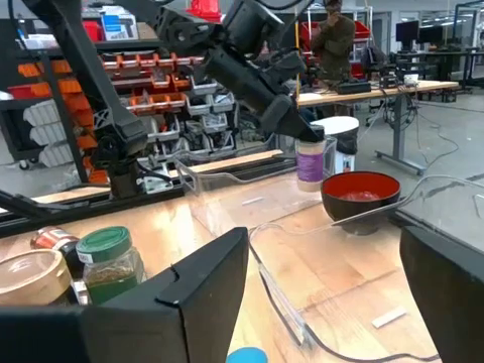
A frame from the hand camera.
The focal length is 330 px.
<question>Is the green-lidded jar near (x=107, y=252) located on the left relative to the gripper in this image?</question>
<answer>yes</answer>
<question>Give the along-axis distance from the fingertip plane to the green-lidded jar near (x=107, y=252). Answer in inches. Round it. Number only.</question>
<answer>6</answer>
